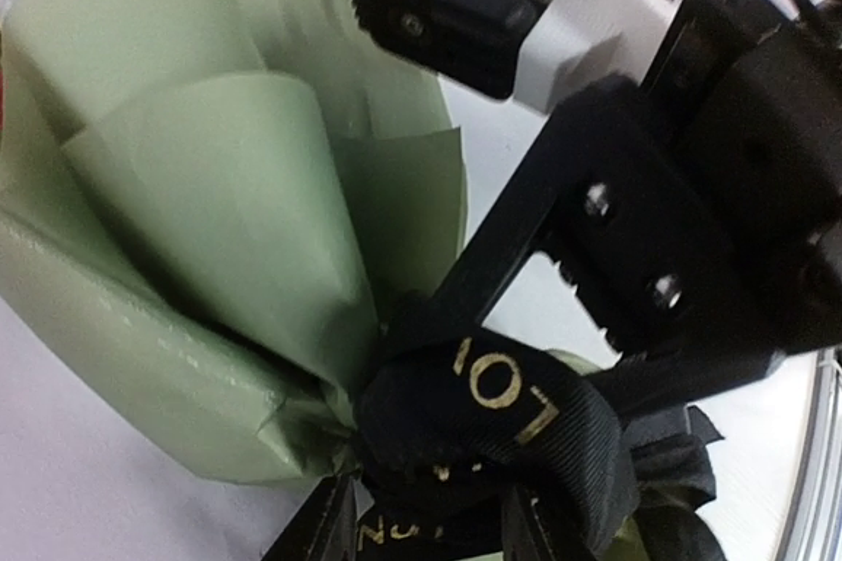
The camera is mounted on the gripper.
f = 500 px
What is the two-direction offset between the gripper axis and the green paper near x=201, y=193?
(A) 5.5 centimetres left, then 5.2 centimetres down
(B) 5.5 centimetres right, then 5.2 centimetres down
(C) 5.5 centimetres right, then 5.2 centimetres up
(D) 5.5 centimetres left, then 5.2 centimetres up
D
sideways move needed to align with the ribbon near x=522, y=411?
1.4 centimetres right
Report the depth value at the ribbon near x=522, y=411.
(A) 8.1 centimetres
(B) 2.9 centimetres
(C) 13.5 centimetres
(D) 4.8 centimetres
A
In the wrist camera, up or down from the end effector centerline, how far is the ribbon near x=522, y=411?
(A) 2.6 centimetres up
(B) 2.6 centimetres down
A
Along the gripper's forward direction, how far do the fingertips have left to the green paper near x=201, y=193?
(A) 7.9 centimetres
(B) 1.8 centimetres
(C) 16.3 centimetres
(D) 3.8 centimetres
D
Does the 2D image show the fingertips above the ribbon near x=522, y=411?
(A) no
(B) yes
A
